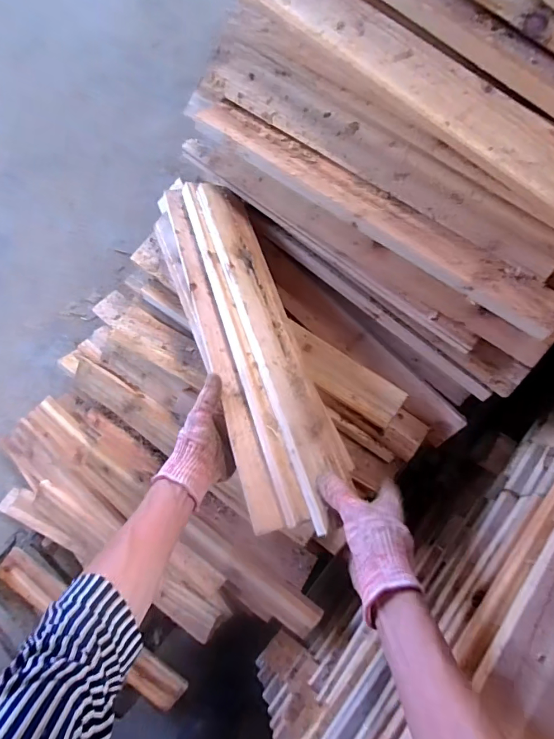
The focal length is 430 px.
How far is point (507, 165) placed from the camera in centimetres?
42.5

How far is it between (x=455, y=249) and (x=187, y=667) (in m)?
1.126

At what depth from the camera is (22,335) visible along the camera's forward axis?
51.64 inches

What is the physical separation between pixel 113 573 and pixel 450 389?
50.0 cm

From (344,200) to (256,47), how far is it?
0.765 ft

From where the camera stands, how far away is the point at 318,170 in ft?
1.735

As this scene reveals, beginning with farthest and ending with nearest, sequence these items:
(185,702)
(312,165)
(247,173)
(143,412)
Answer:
(185,702)
(143,412)
(247,173)
(312,165)

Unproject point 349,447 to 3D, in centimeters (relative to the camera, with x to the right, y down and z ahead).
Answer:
(10.6, 11.3, 62.7)

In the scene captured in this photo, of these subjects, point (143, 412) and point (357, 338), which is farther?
point (143, 412)

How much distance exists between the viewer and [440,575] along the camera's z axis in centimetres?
62.2

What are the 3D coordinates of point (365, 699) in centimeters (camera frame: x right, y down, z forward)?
(11.5, 42.9, 56.9)

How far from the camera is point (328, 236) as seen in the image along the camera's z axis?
1.881 ft

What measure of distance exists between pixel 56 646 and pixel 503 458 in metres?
0.637

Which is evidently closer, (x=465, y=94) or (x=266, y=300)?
(x=465, y=94)

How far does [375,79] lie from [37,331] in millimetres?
1240

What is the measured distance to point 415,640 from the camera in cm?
35.0

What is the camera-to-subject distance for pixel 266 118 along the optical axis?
552 mm

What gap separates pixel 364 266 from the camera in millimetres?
569

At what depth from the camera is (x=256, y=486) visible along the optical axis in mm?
504

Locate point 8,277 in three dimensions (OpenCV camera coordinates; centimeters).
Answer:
(-82.8, -28.4, 132.4)

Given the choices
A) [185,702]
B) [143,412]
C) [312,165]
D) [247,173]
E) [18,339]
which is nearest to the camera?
[312,165]

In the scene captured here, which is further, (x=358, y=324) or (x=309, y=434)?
(x=358, y=324)

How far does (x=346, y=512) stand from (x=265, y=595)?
1.300 ft
